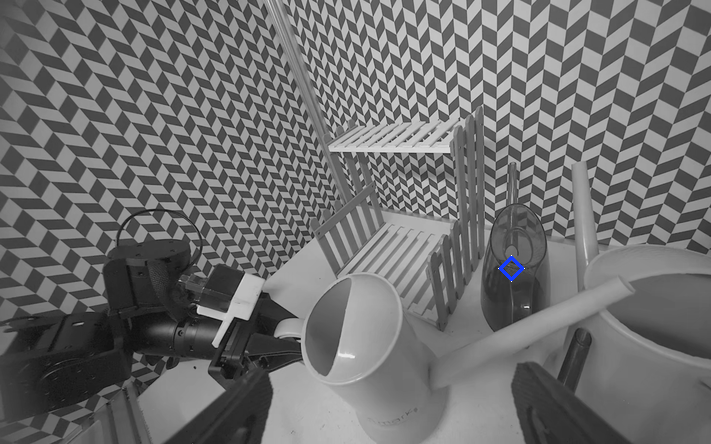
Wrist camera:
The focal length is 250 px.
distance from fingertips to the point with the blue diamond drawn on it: 0.31m
